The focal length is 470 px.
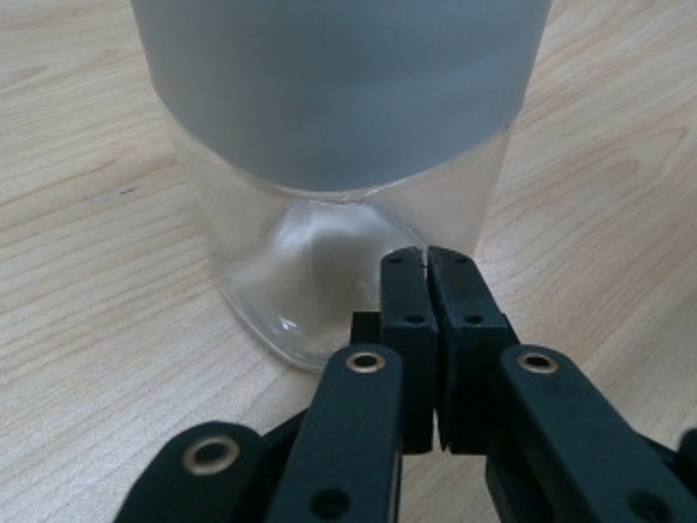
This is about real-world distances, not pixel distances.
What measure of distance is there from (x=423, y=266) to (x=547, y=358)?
47mm

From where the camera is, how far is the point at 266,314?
21.3 cm

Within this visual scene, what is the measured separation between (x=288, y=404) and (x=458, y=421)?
0.121 meters

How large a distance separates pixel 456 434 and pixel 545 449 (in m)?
0.029

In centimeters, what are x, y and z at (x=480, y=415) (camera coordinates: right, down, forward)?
(2.3, 2.7, 8.1)

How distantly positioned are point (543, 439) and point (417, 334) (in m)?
0.029

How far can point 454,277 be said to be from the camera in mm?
98

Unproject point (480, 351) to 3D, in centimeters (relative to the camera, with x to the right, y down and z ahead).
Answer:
(2.2, 1.5, 7.9)

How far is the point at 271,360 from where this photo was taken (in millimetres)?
212

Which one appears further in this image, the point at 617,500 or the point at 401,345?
the point at 401,345

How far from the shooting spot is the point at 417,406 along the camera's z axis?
0.082 metres

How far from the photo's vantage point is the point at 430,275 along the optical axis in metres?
0.115

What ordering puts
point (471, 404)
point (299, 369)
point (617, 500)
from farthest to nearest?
point (299, 369) → point (471, 404) → point (617, 500)

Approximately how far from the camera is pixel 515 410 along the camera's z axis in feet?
0.212

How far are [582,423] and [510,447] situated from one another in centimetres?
1.6

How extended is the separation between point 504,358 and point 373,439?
0.027 meters

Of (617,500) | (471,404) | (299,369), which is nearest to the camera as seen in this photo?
(617,500)

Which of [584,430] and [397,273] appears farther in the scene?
[397,273]

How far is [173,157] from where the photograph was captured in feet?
0.977

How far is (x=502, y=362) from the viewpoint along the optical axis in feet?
0.234

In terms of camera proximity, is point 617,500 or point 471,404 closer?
point 617,500

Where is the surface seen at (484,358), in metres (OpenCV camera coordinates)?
(0.023, 0.017, 0.079)

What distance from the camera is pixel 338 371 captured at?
7.1 cm
